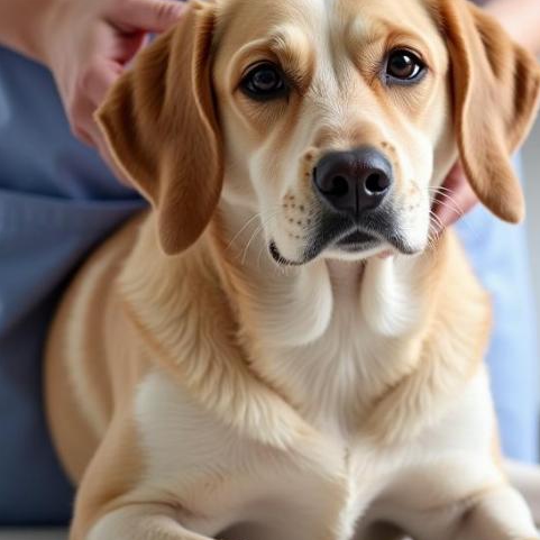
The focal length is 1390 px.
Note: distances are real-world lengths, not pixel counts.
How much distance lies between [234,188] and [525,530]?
0.33m

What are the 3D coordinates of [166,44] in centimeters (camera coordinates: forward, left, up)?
(104, 8, 17)

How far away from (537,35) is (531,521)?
1.46 ft

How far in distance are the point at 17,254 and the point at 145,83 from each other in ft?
0.92

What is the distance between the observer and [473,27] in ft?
3.49

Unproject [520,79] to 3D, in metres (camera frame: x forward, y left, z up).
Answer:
(1.08, -0.20, 0.15)

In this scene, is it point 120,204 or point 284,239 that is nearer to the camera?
point 284,239

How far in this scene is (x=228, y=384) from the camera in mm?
1004

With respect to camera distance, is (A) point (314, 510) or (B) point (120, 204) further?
(B) point (120, 204)

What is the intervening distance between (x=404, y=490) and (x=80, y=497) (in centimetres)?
24

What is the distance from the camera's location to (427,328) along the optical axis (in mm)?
1051

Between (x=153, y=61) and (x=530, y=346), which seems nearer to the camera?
(x=153, y=61)

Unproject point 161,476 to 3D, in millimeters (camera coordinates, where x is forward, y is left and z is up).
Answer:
(997, 76, -146)

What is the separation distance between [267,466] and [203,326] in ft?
0.38

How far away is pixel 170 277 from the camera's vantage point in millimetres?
1069

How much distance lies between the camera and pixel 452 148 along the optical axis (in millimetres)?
1074

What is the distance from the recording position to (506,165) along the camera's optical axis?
1040 mm

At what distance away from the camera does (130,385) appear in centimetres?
105

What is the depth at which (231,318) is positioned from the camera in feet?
3.40

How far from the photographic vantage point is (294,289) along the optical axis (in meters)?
1.02

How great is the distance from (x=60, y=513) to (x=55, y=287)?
8.2 inches
